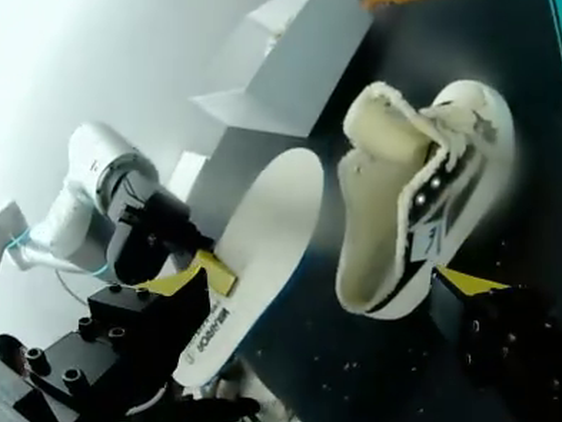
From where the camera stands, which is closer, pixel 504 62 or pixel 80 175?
pixel 504 62

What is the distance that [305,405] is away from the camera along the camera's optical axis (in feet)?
1.00

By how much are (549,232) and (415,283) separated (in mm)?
130

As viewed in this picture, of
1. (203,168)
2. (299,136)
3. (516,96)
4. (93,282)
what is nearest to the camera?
(516,96)

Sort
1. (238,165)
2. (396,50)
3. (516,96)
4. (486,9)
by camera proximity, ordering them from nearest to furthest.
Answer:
(516,96) → (486,9) → (396,50) → (238,165)

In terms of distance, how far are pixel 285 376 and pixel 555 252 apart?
32.7 centimetres

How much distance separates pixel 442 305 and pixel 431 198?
13.7 centimetres

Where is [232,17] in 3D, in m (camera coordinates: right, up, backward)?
(-0.324, 1.115, -1.506)

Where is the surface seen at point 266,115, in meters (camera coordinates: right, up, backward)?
(-0.026, 0.159, -0.489)

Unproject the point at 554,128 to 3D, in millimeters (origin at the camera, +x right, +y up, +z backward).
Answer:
(259, 70, -192)

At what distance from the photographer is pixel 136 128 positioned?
142.7 cm

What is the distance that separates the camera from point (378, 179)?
261 mm

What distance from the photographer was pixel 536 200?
19.6 cm

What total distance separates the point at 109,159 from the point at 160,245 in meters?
0.13

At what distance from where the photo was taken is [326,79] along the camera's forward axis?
0.48m

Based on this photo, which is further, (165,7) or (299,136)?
(165,7)

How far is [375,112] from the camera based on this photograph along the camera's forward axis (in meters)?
0.23

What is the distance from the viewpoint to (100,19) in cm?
113.6

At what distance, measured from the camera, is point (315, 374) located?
314 mm

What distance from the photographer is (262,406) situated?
1304 millimetres

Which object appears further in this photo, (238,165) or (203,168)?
(203,168)

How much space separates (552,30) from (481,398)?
408mm

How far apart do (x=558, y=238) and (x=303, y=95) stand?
420mm
